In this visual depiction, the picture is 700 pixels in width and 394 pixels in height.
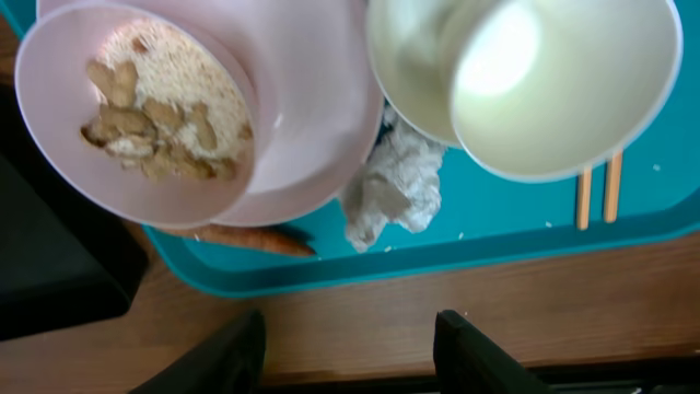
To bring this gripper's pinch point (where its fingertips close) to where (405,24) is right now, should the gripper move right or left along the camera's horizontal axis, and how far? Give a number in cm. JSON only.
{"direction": "right", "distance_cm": 2.9}

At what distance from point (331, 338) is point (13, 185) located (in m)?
0.284

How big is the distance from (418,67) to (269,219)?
137 mm

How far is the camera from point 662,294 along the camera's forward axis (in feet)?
0.999

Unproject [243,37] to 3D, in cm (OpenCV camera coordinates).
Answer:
(-6.0, -8.9, 19.7)

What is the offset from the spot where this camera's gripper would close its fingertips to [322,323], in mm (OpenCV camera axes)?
(-27, 85, 241)

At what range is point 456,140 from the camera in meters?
0.181

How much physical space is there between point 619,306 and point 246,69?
36.2 centimetres

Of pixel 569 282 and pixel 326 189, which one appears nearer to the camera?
pixel 326 189

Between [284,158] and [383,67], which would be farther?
[284,158]

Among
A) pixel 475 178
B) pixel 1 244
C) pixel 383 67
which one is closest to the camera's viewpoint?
pixel 383 67

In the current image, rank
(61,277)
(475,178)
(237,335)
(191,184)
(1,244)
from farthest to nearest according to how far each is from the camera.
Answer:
1. (61,277)
2. (1,244)
3. (475,178)
4. (191,184)
5. (237,335)

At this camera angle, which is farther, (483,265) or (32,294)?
(32,294)

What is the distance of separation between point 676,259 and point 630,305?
0.185ft

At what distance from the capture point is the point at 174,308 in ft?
1.096

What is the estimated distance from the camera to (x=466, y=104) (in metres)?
0.200

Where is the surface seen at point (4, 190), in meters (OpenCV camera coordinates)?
(-0.252, -0.005, 0.256)

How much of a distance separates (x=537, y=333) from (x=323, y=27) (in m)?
0.327

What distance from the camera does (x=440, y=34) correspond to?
0.628 feet

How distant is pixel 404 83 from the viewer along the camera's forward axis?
189 mm

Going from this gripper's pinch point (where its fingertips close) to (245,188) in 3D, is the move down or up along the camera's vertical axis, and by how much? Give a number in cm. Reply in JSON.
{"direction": "up", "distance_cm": 3.9}

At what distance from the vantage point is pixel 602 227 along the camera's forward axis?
0.262m

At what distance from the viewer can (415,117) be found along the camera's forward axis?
0.599 ft

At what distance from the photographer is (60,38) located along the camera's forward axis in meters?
0.174

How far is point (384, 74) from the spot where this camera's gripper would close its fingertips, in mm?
133

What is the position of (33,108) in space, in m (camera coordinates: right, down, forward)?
(-0.163, -0.046, 0.180)

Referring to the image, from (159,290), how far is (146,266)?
1.35 inches
